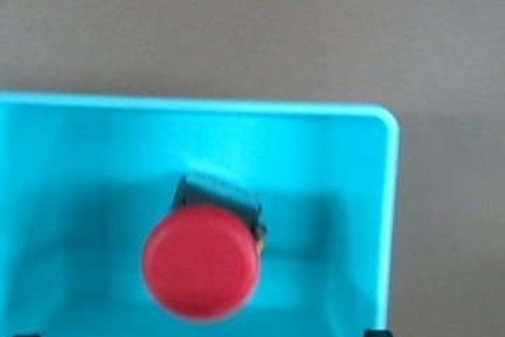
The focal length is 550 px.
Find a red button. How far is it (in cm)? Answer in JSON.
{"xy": [199, 253], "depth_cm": 17.4}
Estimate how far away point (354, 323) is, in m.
0.211
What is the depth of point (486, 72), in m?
0.244
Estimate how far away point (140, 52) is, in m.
0.244
